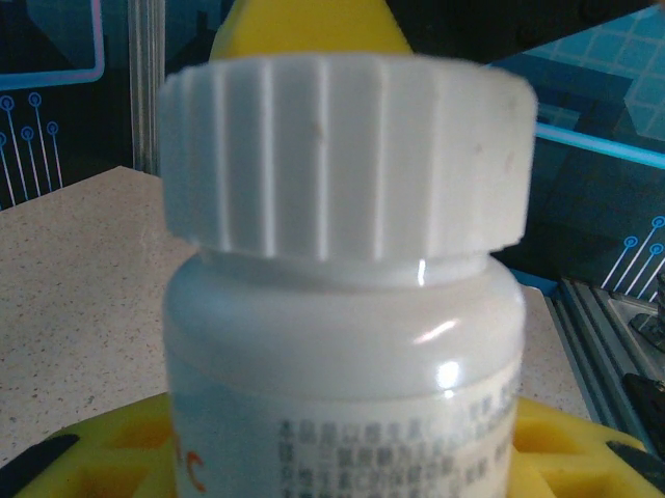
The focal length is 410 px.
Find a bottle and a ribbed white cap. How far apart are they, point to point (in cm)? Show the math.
Bottle: pixel (345, 191), depth ~ 4.6 cm
Ribbed white cap: pixel (351, 158), depth ~ 4.5 cm
Difference across the image ~ 0.4 cm
Depth difference = 4.6 - 4.5 = 0.1 cm
Distance = sqrt(difference across the image**2 + depth difference**2) = sqrt(0.4**2 + 0.1**2) = 0.4 cm
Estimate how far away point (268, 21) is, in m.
0.081
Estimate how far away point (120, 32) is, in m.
0.591
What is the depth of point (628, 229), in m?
0.581
